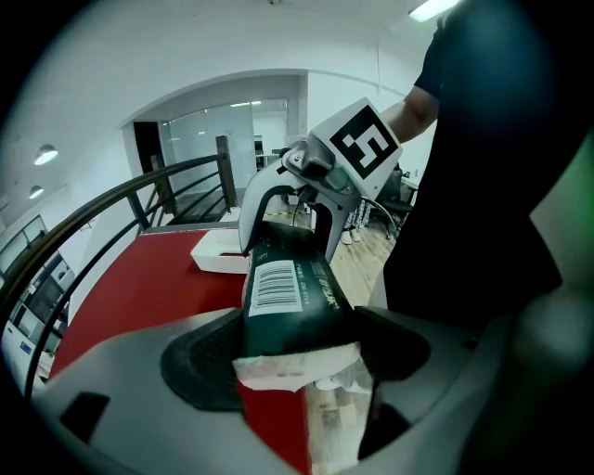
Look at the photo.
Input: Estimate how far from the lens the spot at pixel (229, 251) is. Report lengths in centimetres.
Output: about 40.4 cm
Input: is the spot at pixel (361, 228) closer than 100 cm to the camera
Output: no
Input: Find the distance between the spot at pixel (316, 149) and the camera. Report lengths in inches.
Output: about 4.1 in
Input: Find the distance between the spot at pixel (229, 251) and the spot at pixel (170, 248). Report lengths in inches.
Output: about 11.1 in
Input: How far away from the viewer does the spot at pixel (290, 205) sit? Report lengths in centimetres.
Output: about 278.4 cm
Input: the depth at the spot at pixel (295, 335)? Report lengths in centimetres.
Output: about 7.2 cm
